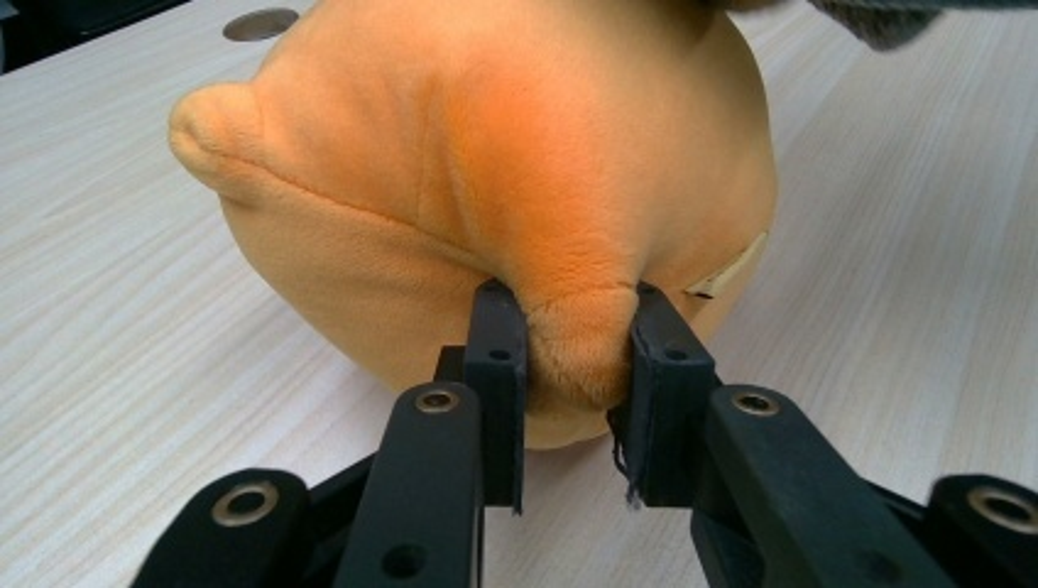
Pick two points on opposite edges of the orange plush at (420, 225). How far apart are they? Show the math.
Physical span ≈ 11.3 cm
Edges: (231, 225), (769, 225)
Span in the image = 769 − 231 = 538 px
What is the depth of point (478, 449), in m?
0.06
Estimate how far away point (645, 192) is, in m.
0.08
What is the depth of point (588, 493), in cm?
14.3
